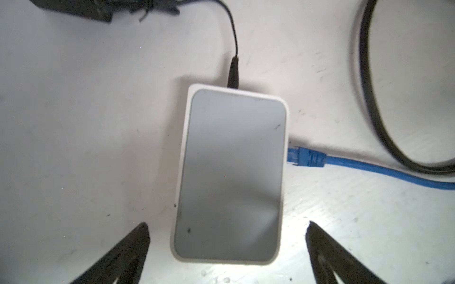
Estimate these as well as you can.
Prompt: Distance from the end of the fingers to the switch at x=231, y=172, please.
A: 1.0 cm
B: 3.2 cm
C: 1.8 cm
Response: B

Prompt: Horizontal alignment with the blue plug at x=303, y=157 requires moving which way, left or right?
A: right
B: left
Response: A

Prompt: In the wrist cam view, is the black power lead at x=232, y=66 up or down from where the gripper points, and by how much?
A: up: 7.9 cm
B: down: 7.9 cm
Response: A

Prompt: How far to the left or right of where the gripper is pointing is the black power lead at x=232, y=66?
Response: Right: 0.6 cm.

